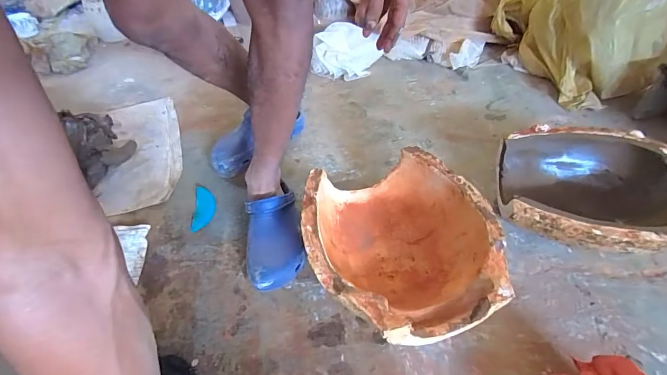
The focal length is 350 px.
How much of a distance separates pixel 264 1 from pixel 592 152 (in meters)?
0.72

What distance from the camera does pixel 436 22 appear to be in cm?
125.7

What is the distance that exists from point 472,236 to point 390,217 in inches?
6.67

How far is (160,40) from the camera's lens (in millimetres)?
529

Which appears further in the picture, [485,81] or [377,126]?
[485,81]

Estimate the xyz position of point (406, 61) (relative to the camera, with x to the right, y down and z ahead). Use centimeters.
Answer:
(25.5, -44.1, 123.8)

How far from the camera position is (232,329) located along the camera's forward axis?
59.9 centimetres

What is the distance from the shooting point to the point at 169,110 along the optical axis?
1053 mm

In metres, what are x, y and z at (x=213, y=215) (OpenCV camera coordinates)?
(-0.259, 0.061, 0.763)

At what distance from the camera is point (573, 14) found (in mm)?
1009

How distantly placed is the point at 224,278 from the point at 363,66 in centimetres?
85.8

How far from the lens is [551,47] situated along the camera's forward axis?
1075 millimetres

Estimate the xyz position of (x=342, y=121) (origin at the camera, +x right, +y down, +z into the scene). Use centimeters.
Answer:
(2.6, -18.8, 100.0)

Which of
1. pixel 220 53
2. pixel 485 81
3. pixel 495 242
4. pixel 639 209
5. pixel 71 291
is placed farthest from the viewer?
pixel 485 81

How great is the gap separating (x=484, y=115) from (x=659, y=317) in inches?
23.87

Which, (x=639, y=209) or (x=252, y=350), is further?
(x=639, y=209)

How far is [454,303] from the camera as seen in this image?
1.723ft

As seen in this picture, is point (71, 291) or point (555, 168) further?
point (555, 168)

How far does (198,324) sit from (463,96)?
94.8 centimetres

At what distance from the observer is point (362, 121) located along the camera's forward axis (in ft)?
3.32

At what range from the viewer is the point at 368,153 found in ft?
3.01

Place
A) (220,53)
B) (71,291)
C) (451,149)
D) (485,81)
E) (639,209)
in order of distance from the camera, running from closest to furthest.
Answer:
1. (71,291)
2. (220,53)
3. (639,209)
4. (451,149)
5. (485,81)

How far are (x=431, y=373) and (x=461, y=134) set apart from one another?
0.64 m
